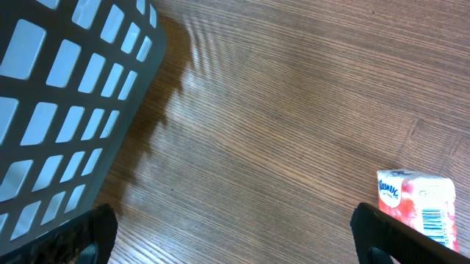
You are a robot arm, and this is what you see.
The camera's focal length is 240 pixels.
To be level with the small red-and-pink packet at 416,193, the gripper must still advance 6 cm.
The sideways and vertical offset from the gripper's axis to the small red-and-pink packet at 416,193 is 13 cm right and 4 cm down.
